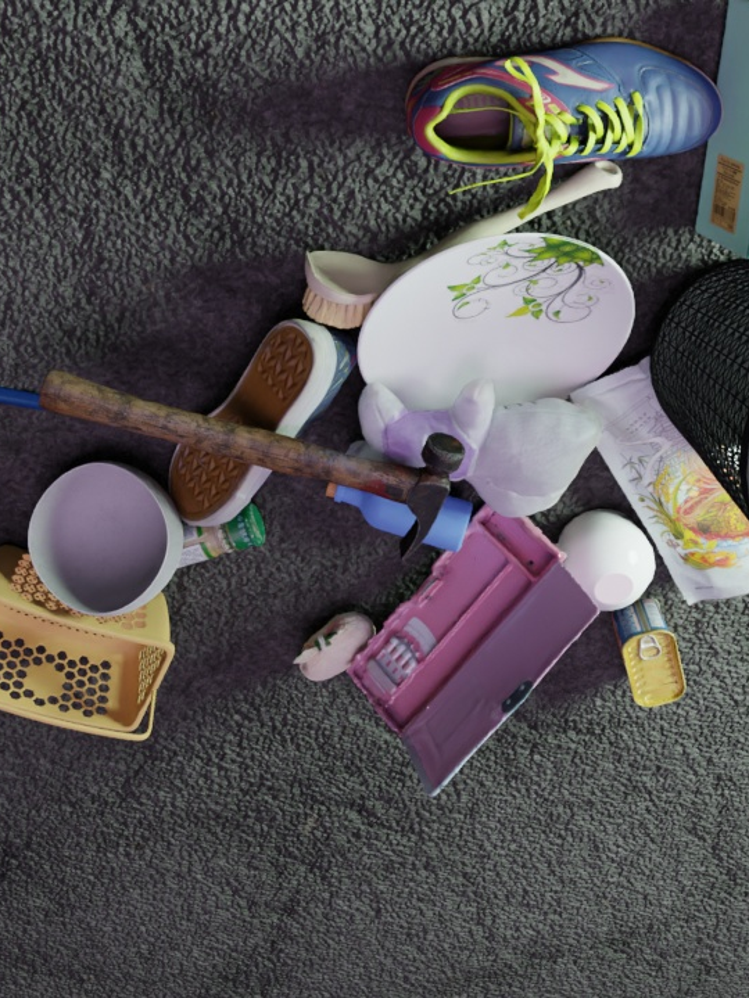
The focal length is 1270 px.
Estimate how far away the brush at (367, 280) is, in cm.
100.9
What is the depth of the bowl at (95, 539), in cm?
112.2
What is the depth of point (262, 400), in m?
1.043
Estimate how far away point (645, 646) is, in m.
1.244
